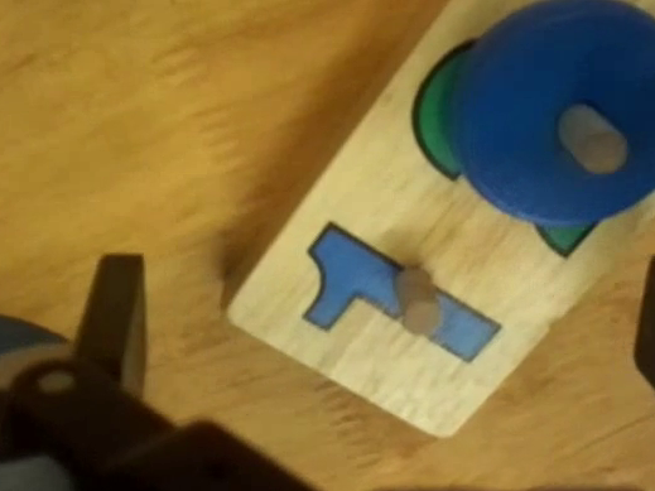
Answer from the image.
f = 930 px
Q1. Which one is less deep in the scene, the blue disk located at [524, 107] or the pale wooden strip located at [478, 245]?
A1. blue disk

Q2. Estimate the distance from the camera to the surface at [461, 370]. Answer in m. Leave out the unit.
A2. 0.186

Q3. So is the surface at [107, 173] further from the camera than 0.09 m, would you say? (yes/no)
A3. yes

